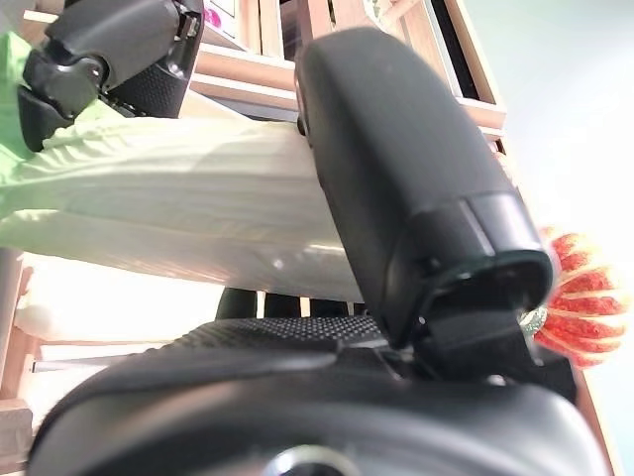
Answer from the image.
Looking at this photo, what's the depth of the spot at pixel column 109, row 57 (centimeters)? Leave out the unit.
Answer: 15.5
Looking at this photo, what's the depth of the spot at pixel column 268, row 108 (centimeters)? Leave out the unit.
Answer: 56.1
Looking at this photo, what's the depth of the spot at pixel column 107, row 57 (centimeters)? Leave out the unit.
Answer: 15.4
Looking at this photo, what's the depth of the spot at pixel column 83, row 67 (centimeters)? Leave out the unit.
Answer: 15.0
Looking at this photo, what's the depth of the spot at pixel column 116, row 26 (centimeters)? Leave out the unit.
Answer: 15.4
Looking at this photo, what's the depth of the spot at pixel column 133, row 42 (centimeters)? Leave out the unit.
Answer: 16.4
